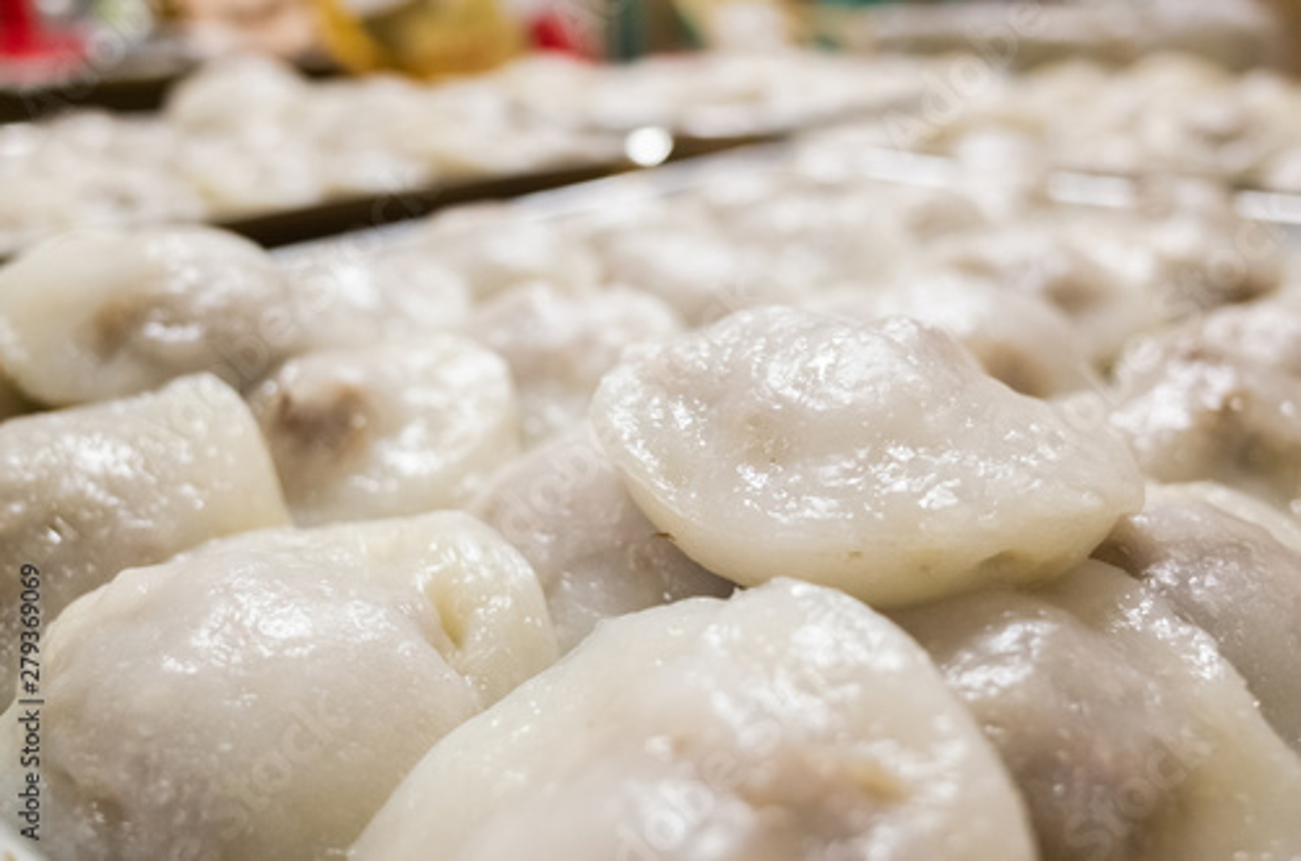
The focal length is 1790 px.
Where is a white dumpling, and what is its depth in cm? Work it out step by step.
Pixel: (854, 459)
Opposite edges: (594, 412), (1135, 505)
Span in the image = √((1135 − 594)² + (505 − 412)²) = 549 px
True span ≈ 5.2 cm
Depth = focal length × true span / span in the image = 1790 × 5.2 / 549 = 17.0 cm
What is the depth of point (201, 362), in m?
0.221
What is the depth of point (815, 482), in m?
0.168
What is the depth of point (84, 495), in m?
0.193
